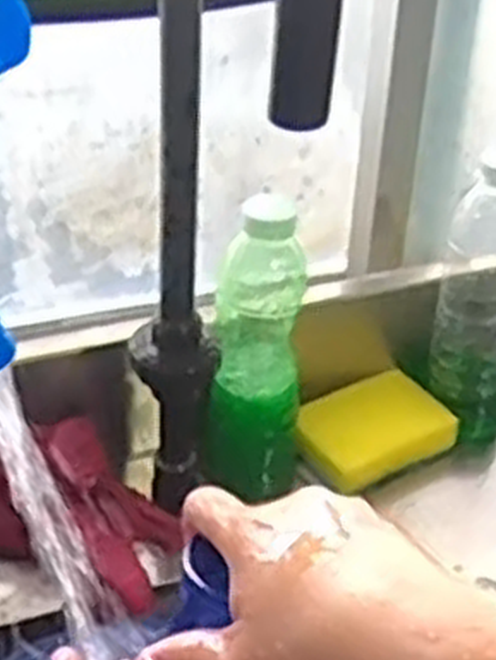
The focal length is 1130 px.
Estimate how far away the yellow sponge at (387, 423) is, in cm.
78.3
